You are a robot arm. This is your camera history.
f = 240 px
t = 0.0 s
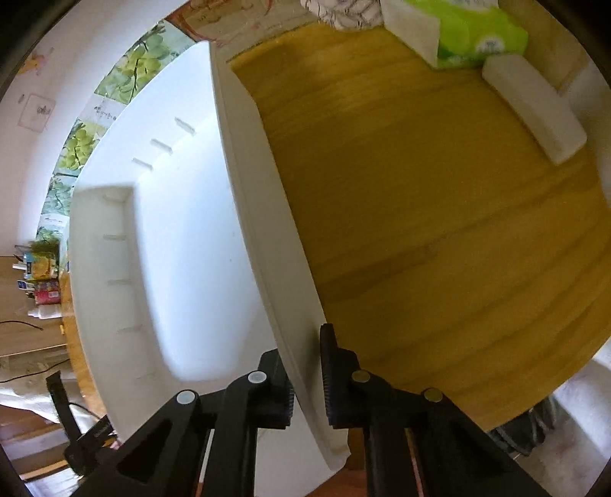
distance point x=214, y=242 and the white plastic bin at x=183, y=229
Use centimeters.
4.4cm.

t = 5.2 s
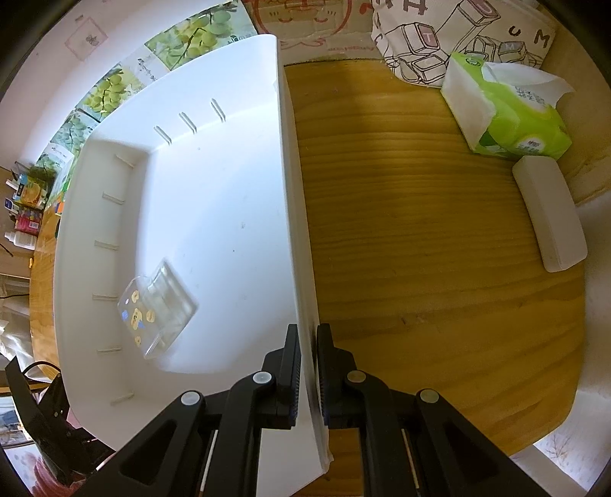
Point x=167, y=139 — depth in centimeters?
21.1cm.

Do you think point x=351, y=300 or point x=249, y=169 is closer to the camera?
Point x=351, y=300.

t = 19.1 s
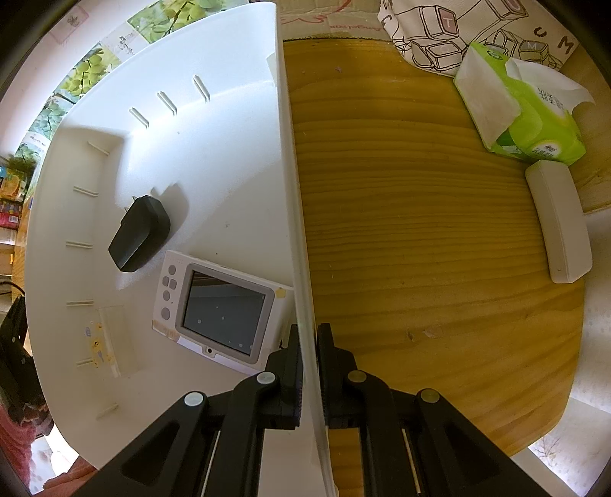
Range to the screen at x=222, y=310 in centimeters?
12.7cm.

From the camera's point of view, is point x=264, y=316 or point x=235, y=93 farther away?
Point x=235, y=93.

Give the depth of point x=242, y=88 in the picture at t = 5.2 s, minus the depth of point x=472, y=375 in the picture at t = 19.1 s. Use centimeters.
3.6cm.

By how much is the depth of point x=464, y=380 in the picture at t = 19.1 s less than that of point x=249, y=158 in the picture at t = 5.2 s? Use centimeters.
6.1cm.

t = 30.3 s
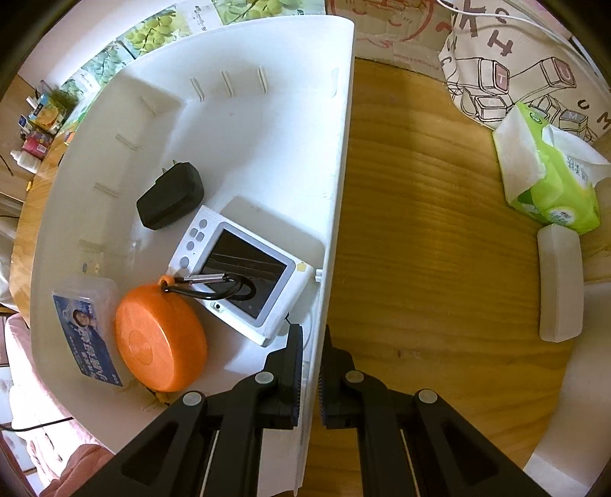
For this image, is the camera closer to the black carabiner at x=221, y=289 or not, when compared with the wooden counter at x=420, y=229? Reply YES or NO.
YES.

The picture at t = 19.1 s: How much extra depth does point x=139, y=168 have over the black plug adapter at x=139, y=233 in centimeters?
3.1cm.

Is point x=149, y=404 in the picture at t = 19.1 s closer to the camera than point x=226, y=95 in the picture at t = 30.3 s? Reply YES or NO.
YES.

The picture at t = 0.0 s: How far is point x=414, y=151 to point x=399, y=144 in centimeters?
1.2cm.

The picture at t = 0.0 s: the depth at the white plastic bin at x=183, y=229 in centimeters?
20.5cm.

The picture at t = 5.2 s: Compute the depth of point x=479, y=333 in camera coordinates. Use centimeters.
14.7cm.

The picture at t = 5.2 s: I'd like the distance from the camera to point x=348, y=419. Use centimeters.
6.7cm.

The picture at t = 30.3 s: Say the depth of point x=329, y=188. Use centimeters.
16.8cm.

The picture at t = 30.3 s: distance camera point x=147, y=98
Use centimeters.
17.0cm.

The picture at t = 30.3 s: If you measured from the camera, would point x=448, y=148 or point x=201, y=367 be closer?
Point x=201, y=367.

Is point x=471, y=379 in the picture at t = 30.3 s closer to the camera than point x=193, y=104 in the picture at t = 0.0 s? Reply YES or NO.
YES.

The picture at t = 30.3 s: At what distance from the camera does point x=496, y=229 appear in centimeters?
15.7cm.

